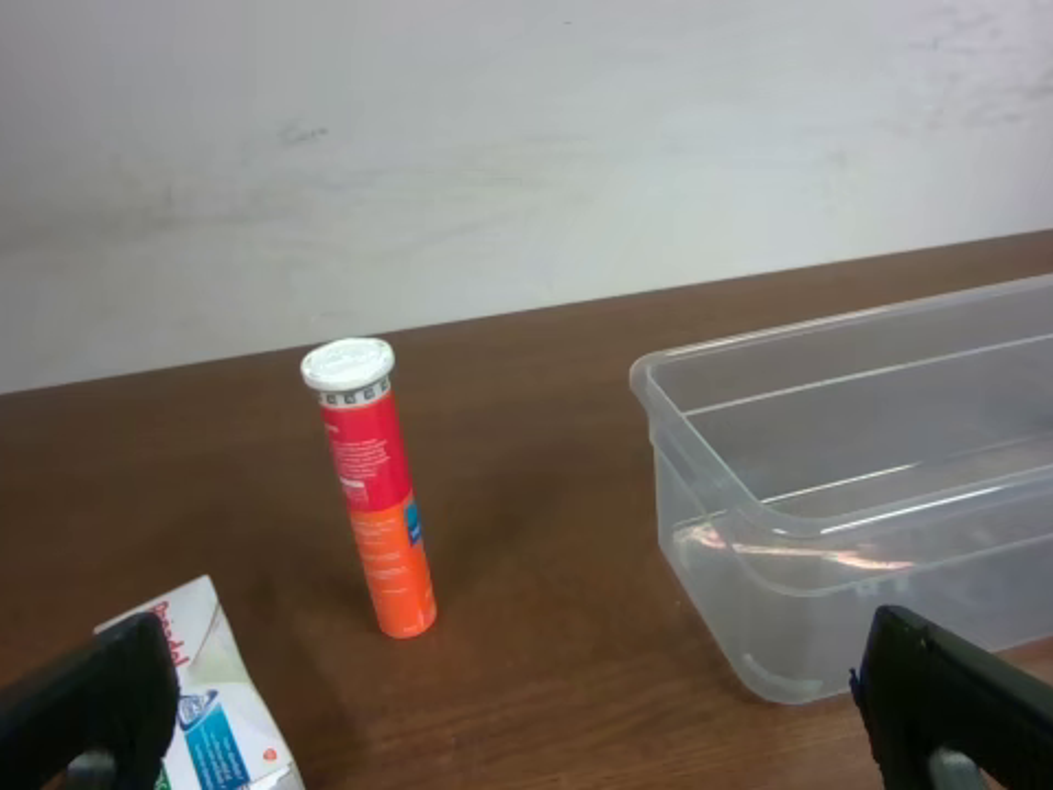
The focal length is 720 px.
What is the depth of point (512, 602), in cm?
33.8
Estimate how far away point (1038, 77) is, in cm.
63.0
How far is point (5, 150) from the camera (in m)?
0.52
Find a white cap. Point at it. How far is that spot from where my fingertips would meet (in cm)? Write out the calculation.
Where the fingertips would meet: pixel (517, 649), depth ≈ 9.5 cm
White cap: pixel (349, 363), depth ≈ 26.7 cm
Forward = object depth - fingertip depth = 26.7 - 9.5 = 17.2 cm
Right of the fingertips ≈ -6.4 cm
Down from the fingertips ≈ -4.7 cm
Distance = √(forward² + right² + down²) = √(17.2² + (-6.4)² + (-4.7)²) = 18.9 cm
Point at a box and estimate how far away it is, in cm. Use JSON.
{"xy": [944, 457], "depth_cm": 39.5}
